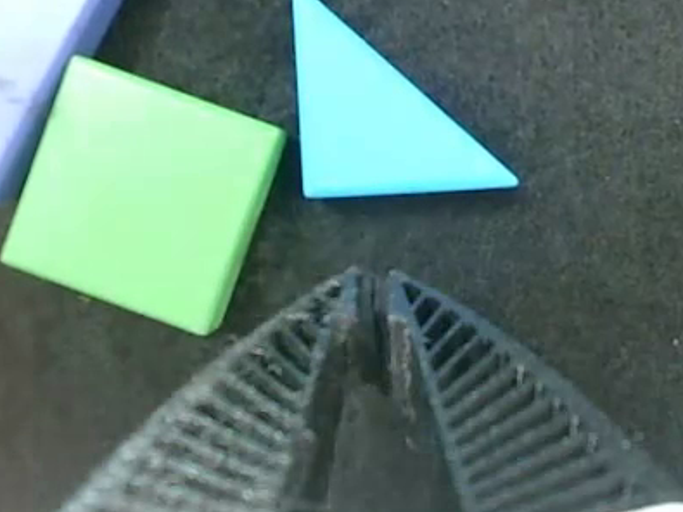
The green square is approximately 38 millimeters in width.
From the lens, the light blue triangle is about 128 millimeters away.
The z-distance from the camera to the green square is 131 millimeters.
